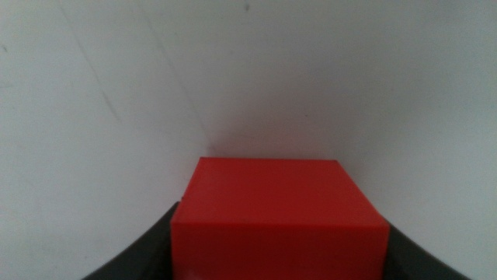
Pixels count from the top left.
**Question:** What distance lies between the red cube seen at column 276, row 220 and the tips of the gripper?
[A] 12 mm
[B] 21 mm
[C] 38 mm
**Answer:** C

